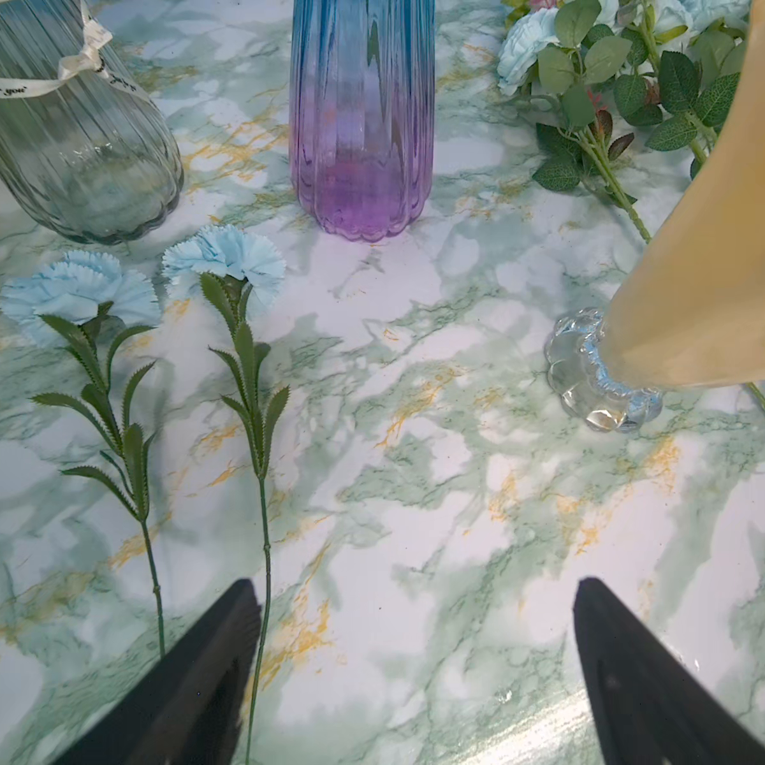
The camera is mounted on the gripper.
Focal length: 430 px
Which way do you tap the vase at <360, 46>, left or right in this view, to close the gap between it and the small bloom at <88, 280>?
Left.

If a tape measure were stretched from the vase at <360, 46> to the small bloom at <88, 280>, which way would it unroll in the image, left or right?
Left.

